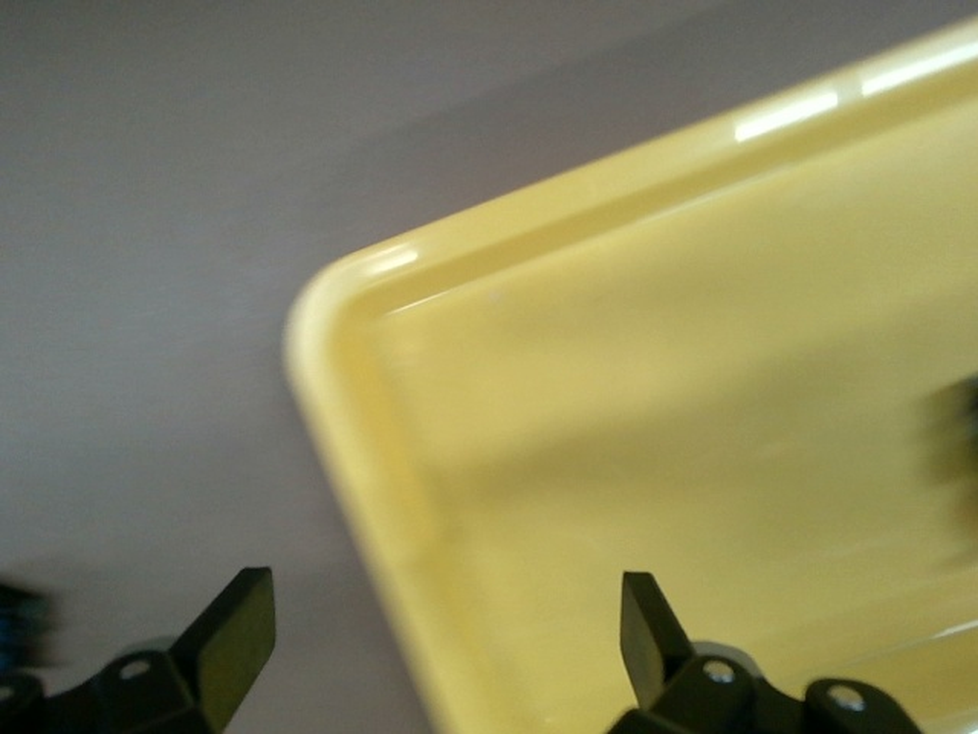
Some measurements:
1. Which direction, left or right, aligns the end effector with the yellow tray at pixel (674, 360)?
right
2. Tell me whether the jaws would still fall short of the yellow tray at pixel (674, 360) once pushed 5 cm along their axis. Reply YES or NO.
YES
